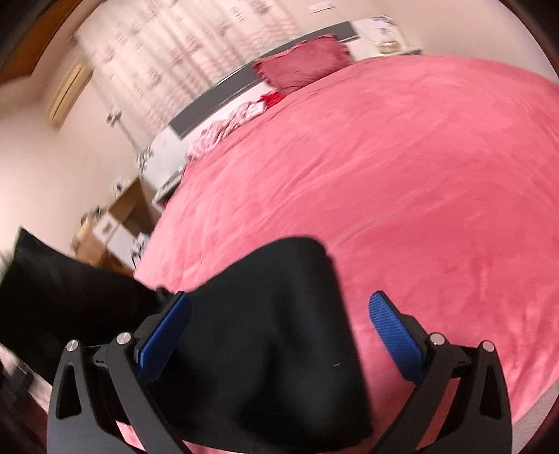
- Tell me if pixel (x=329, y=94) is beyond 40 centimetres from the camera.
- yep
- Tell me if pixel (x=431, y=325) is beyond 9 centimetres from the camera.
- yep
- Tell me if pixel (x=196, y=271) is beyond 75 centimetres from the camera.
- nope
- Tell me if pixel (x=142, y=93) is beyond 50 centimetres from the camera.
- yep
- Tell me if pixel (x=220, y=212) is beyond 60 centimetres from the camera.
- nope
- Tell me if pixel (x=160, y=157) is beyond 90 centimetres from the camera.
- yep
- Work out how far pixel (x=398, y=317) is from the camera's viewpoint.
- 8.1 centimetres
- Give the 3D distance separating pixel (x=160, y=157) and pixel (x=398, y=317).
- 209.0 centimetres
